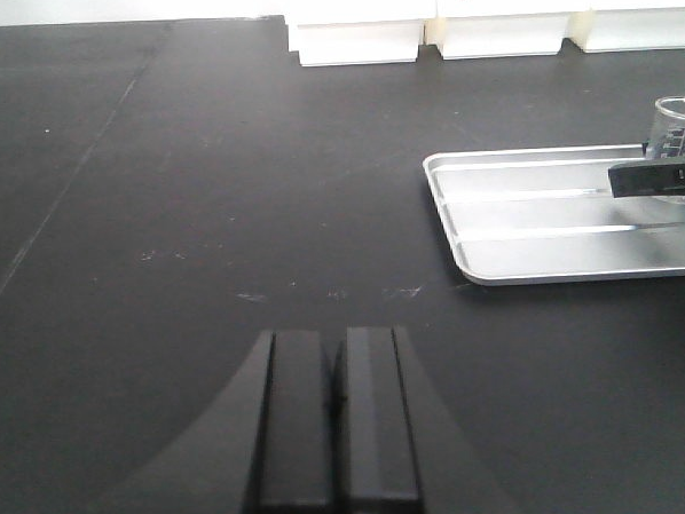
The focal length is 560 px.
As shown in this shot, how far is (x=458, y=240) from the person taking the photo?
36.4 cm

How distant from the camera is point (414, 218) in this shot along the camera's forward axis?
15.30 inches

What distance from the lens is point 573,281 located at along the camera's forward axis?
0.332 metres

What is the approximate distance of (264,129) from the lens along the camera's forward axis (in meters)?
0.500

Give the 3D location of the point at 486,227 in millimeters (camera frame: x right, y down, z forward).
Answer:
(95, -20, 375)

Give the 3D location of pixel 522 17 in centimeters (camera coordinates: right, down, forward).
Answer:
(18.7, -24.9, 58.1)

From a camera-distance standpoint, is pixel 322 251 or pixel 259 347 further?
pixel 322 251

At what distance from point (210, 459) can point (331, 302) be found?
0.250 metres

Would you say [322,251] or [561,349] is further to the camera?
[322,251]

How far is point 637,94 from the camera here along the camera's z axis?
1.754ft

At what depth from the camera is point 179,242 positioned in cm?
37.3

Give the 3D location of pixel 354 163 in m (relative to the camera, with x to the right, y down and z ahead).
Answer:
(0.010, -0.075, 0.449)

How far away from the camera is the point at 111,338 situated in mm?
307

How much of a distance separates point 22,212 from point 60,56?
357mm

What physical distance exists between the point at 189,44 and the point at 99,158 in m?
0.291

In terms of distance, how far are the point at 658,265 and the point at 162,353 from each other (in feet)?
0.948

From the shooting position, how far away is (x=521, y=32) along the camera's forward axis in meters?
0.596

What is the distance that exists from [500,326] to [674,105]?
19.5 cm

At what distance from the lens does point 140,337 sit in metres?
0.308

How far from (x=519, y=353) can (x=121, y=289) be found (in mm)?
228

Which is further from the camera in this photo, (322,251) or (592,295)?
(322,251)

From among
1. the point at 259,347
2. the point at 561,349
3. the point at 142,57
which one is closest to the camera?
the point at 259,347

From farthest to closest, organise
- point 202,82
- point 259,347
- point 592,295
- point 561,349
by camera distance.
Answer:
point 202,82 > point 592,295 > point 561,349 > point 259,347
